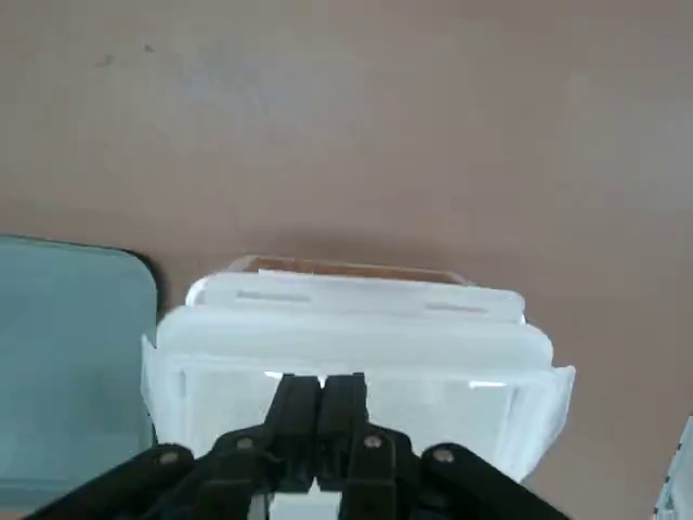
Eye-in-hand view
The camera is separated from the lid at [352, 337] by 22cm.
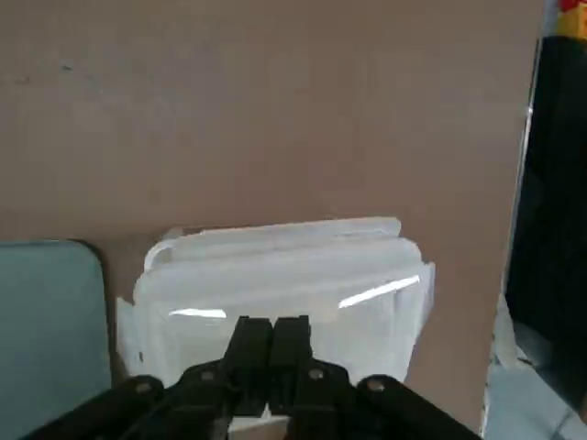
The camera is separated from the surface at [312, 65] by 39cm.
